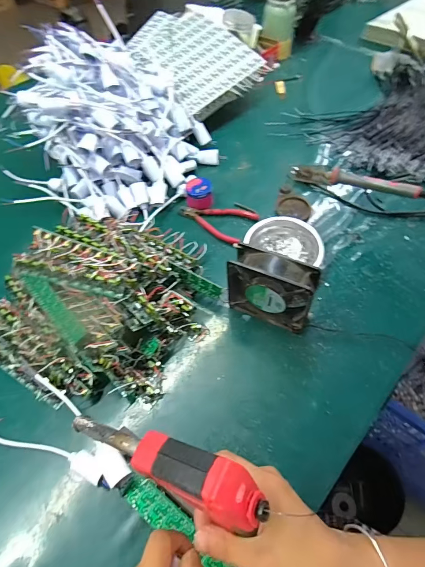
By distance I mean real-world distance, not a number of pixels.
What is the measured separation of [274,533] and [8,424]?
38.7cm

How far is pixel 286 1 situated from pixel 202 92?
0.414 m

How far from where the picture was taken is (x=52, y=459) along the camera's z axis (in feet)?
1.400

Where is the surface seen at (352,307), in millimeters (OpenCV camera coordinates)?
(221, 39, 525)

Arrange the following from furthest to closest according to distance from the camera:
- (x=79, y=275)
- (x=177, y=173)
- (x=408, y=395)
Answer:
(x=408, y=395), (x=177, y=173), (x=79, y=275)

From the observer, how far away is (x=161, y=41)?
0.805m

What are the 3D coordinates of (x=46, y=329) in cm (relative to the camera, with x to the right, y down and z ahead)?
(-22.9, 6.4, 46.0)

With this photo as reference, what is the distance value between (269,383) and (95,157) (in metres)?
0.491

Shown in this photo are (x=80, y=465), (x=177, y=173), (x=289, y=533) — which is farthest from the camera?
(x=177, y=173)

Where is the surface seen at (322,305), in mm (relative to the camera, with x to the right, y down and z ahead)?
(177, 36, 533)

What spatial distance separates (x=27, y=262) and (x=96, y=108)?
0.324m

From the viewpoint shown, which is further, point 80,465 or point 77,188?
point 77,188

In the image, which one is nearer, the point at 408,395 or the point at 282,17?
the point at 282,17

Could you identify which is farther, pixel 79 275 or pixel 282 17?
pixel 282 17

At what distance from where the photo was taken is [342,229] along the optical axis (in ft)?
2.031

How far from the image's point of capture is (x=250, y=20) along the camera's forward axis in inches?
33.33

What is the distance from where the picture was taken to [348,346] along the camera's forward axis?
484 millimetres

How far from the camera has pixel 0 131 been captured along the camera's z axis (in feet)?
2.706

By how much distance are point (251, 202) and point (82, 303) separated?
0.397m

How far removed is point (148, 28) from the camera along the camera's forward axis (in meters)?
0.831

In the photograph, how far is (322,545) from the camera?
23.7 cm

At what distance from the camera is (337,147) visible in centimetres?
72.7

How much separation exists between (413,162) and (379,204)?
132 mm
